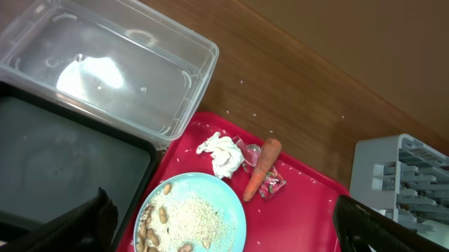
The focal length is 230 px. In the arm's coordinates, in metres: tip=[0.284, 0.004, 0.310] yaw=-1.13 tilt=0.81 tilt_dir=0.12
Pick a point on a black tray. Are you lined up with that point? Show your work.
Black tray: at (113, 141)
Going straight down, the gripper lands at: (165, 199)
Error right in the picture ≈ -0.095 m
Error up in the picture ≈ 0.094 m
Picture right, in the arm's axes = (cos(yaw), sin(yaw)) = (cos(-1.13), sin(-1.13)) = (0.427, -0.904)
Picture up, in the arm's axes = (-sin(yaw), cos(yaw)) = (0.904, 0.427)
Move = error right × picture right + error up × picture up = -0.095 × (0.427, -0.904) + 0.094 × (0.904, 0.427) = (0.044, 0.126) m
Goal = tip + move = (0.284, 0.004) + (0.044, 0.126) = (0.328, 0.130) m
Length of the move = √(0.044² + 0.126²) = 0.133 m
Lined up (within 0.02 m)? 0.133 ≥ 0.02, so no
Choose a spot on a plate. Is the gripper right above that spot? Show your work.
Plate: at (201, 184)
Going straight down, the gripper lands at: (165, 199)
Error right in the picture ≈ 0.061 m
Error up in the picture ≈ 0.026 m
Picture right, in the arm's axes = (cos(yaw), sin(yaw)) = (cos(-1.13), sin(-1.13)) = (0.427, -0.904)
Picture up, in the arm's axes = (-sin(yaw), cos(yaw)) = (0.904, 0.427)
Move = error right × picture right + error up × picture up = 0.061 × (0.427, -0.904) + 0.026 × (0.904, 0.427) = (0.050, -0.044) m
Goal = tip + move = (0.284, 0.004) + (0.050, -0.044) = (0.334, -0.040) m
Length of the move = √(0.050² + (-0.044)²) = 0.067 m
Lined up (within 0.02 m)? 0.067 ≥ 0.02, so no
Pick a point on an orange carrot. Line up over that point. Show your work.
Orange carrot: at (271, 147)
Going straight down, the gripper lands at: (165, 199)
Error right in the picture ≈ 0.185 m
Error up in the picture ≈ 0.095 m
Picture right, in the arm's axes = (cos(yaw), sin(yaw)) = (cos(-1.13), sin(-1.13)) = (0.427, -0.904)
Picture up, in the arm's axes = (-sin(yaw), cos(yaw)) = (0.904, 0.427)
Move = error right × picture right + error up × picture up = 0.185 × (0.427, -0.904) + 0.095 × (0.904, 0.427) = (0.165, -0.127) m
Goal = tip + move = (0.284, 0.004) + (0.165, -0.127) = (0.449, -0.123) m
Length of the move = √(0.165² + (-0.127)²) = 0.208 m
Lined up before moving (within 0.02 m)? 0.208 ≥ 0.02, so no
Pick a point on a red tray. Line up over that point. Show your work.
Red tray: at (289, 220)
Going straight down, the gripper lands at: (165, 199)
Error right in the picture ≈ 0.242 m
Error up in the picture ≈ -0.039 m
Picture right, in the arm's axes = (cos(yaw), sin(yaw)) = (cos(-1.13), sin(-1.13)) = (0.427, -0.904)
Picture up, in the arm's axes = (-sin(yaw), cos(yaw)) = (0.904, 0.427)
Move = error right × picture right + error up × picture up = 0.242 × (0.427, -0.904) + (-0.039) × (0.904, 0.427) = (0.068, -0.235) m
Goal = tip + move = (0.284, 0.004) + (0.068, -0.235) = (0.352, -0.231) m
Length of the move = √(0.068² + (-0.235)²) = 0.245 m
Lined up before moving (within 0.02 m)? 0.245 ≥ 0.02, so no
